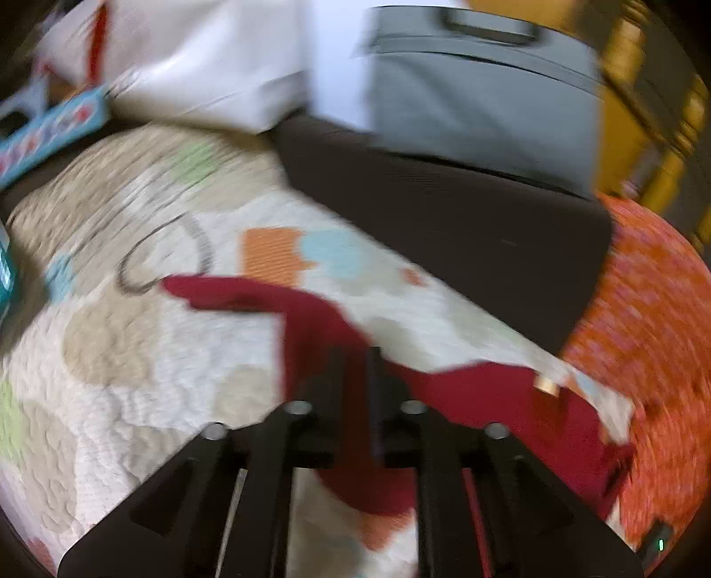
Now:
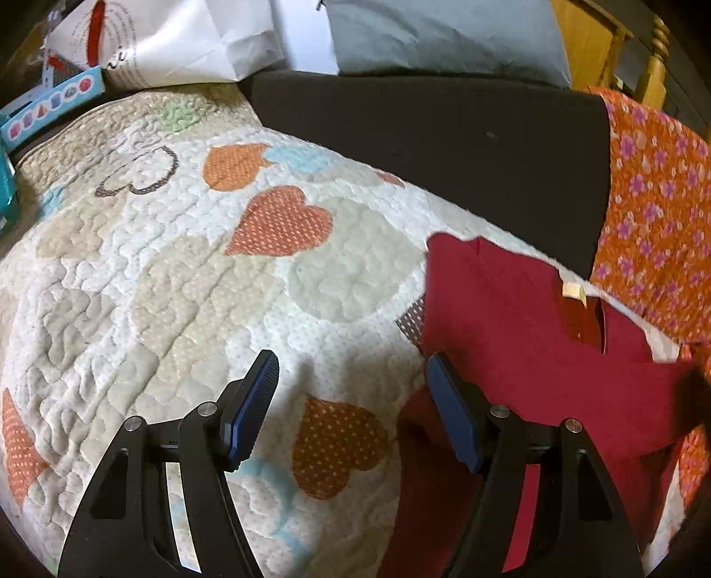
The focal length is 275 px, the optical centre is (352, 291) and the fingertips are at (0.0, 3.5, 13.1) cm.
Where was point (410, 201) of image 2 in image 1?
[432, 309]
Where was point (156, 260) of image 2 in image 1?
[224, 392]
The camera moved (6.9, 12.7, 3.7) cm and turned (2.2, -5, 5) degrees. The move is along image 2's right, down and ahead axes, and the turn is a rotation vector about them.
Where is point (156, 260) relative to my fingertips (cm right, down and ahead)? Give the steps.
Same point in image 1: (224, 392)
Lens distortion: too large to triangulate
Depth ≈ 17.3 cm
Right of the camera ≈ -15.2 cm
Down from the camera ≈ -2.4 cm
From the fingertips = (right, down, depth) - fingertips = (-15.2, -2.4, 17.3) - (0.0, 3.5, 13.1) = (-15.2, -5.9, 4.2) cm
Would closing now pinch that exact spot? no
